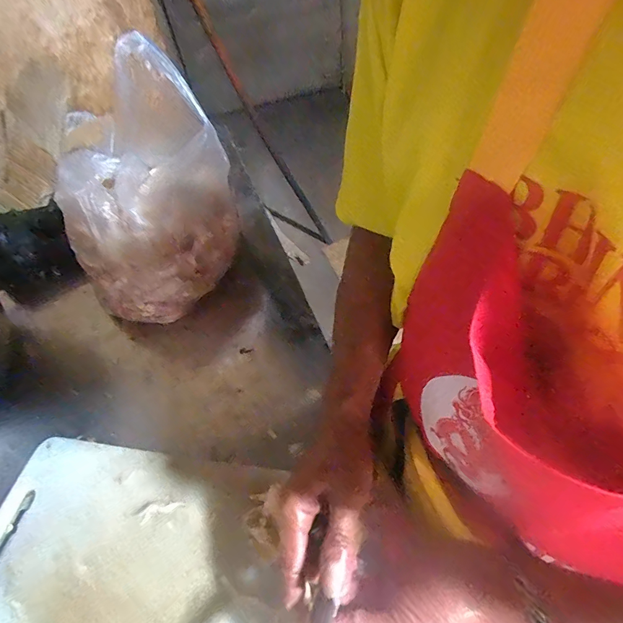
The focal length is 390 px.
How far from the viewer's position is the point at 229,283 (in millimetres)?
622

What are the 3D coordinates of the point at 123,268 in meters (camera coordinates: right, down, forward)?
(-0.236, -0.054, 0.486)

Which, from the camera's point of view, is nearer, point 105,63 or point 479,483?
point 479,483

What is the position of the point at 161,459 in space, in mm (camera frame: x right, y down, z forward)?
(-171, 169, 442)

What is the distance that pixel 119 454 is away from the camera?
1.471 ft

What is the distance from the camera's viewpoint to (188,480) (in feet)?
1.393

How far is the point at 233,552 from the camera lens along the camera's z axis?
0.374m

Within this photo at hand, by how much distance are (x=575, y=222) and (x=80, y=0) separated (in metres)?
0.888

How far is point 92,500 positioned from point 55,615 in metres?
0.097

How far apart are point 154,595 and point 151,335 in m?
0.322

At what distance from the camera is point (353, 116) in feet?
1.071

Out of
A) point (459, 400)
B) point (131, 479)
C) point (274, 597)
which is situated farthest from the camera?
point (131, 479)

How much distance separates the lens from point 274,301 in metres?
0.694

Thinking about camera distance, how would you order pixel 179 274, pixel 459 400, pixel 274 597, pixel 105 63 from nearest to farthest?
pixel 459 400
pixel 274 597
pixel 179 274
pixel 105 63

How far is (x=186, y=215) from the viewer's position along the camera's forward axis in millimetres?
504

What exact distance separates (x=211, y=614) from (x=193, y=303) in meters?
0.377

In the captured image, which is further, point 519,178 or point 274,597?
point 274,597

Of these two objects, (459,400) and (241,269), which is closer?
(459,400)

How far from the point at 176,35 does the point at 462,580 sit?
1.147 meters

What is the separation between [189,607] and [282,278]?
48.4cm

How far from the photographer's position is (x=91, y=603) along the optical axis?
0.359 meters

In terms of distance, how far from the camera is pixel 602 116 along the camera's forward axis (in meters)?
0.138

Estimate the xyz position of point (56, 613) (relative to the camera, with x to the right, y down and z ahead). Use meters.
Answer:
(-0.233, 0.276, 0.354)
